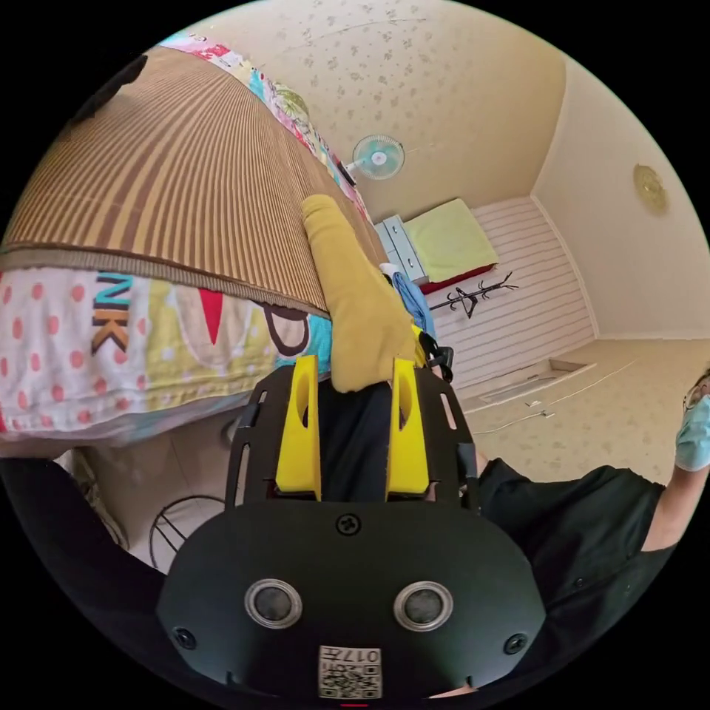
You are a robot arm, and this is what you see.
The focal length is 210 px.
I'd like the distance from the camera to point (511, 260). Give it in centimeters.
214.7 cm

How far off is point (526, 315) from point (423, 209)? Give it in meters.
1.923 m

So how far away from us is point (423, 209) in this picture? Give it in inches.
86.1 in

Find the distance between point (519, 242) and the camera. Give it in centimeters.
206.5 cm

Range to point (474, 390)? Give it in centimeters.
245.9 cm

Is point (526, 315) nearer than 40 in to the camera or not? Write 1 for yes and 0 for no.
0

